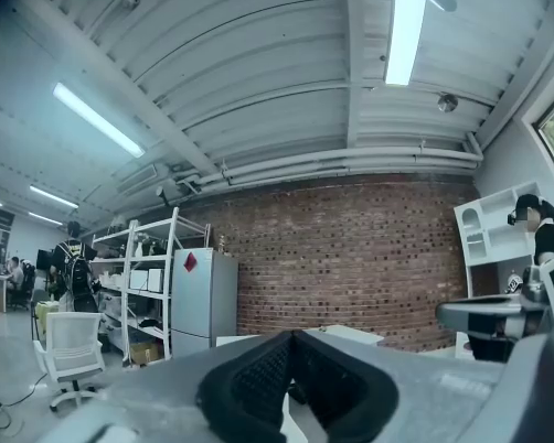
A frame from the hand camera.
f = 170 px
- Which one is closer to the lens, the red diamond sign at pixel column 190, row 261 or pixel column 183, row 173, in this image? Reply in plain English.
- I'd say the red diamond sign at pixel column 190, row 261.
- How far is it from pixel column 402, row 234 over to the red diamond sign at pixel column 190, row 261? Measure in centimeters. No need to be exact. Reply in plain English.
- Looks like 219 cm.
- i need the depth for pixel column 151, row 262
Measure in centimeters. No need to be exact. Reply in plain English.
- It's about 184 cm away.
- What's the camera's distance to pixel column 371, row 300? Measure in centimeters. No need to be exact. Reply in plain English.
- Depth: 140 cm.
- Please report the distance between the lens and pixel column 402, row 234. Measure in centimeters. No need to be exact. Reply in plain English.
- It's 152 cm away.
